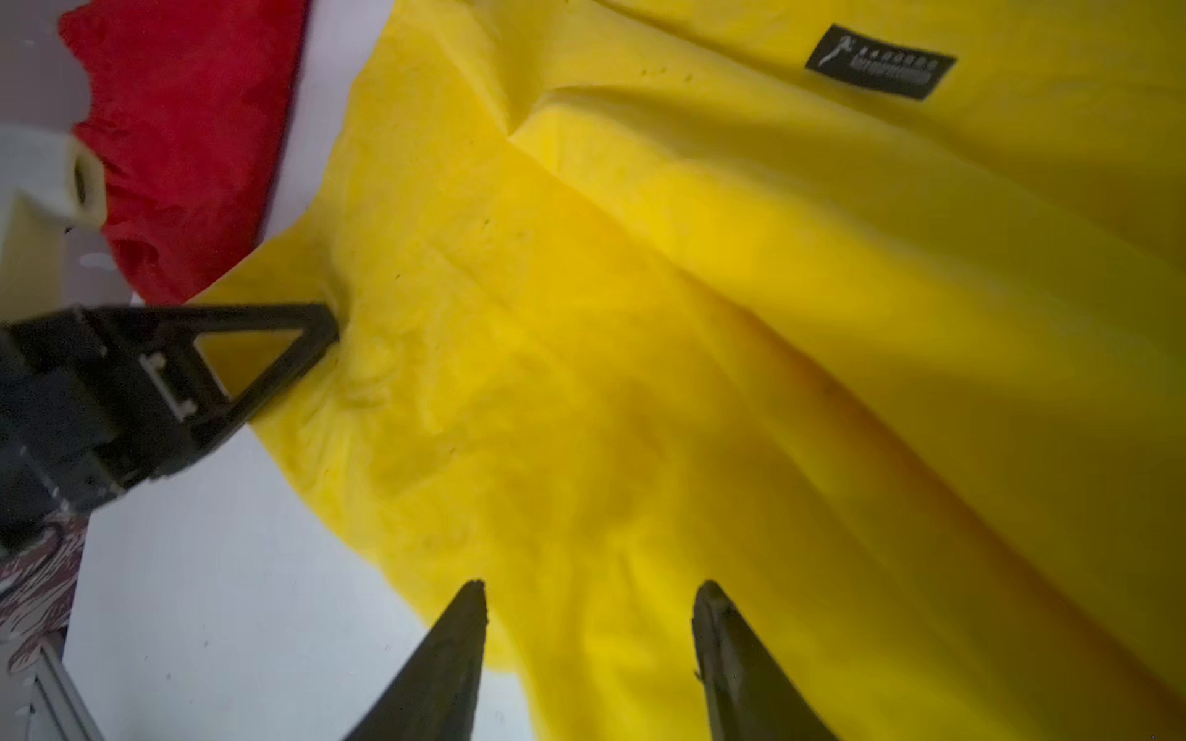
**Actual length of the small dark tag, please. In millimeters, please.**
approx. 37mm

